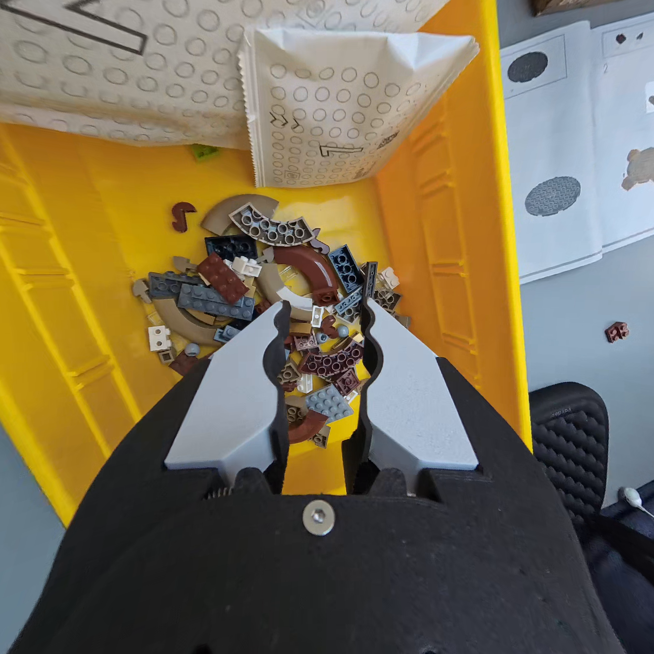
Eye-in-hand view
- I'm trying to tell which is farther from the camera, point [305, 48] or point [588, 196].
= point [588, 196]
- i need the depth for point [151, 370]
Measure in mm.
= 178
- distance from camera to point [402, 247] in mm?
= 197
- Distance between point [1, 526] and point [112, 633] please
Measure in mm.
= 269
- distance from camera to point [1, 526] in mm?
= 193
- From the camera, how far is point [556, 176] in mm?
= 224
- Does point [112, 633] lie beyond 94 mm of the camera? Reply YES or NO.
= NO
